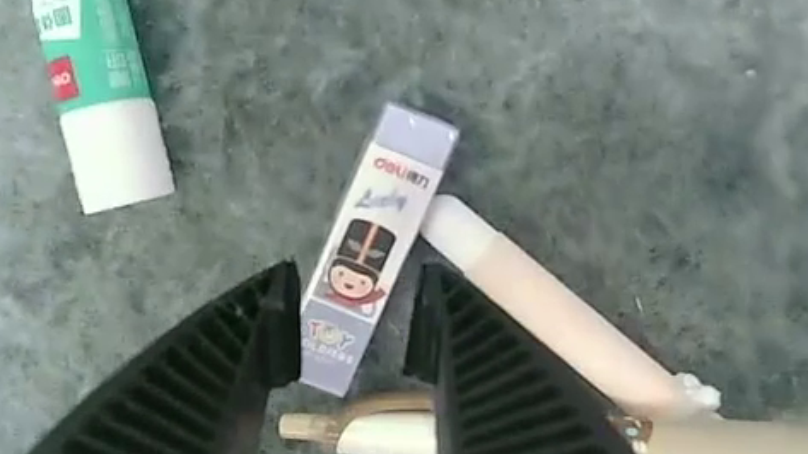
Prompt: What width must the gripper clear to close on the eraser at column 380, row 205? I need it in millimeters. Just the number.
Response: 16

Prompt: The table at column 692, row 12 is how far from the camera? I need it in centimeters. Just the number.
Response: 15.8

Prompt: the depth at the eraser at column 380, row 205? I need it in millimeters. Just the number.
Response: 152

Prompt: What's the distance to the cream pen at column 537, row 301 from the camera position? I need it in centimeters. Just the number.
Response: 15.7

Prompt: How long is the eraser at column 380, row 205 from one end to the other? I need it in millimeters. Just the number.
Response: 60

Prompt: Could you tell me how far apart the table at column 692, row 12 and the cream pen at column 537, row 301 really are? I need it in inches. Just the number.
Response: 2.6

